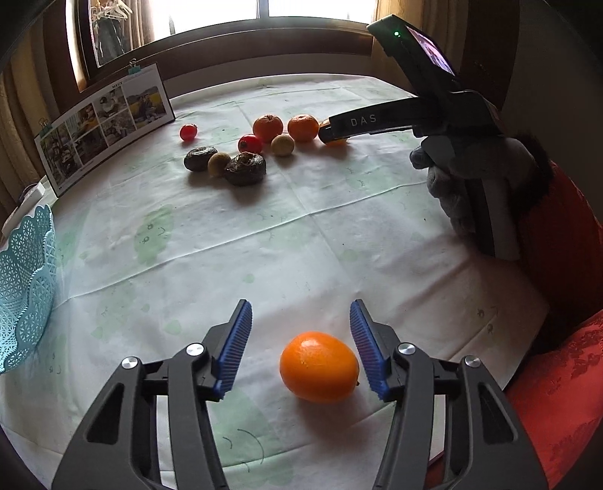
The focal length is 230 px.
Pixel <117, 284> is at a depth of 15.1 cm.
Relative to the camera, pixel <260, 314> sits at a depth of 14.2 cm.
Pixel <218, 204> lies at roughly 20.4 cm from the camera.
The distance from the camera to pixel <366, 294> comes out to 14.9 cm.
From pixel <462, 324> to pixel <148, 207> it is 30.4 cm.
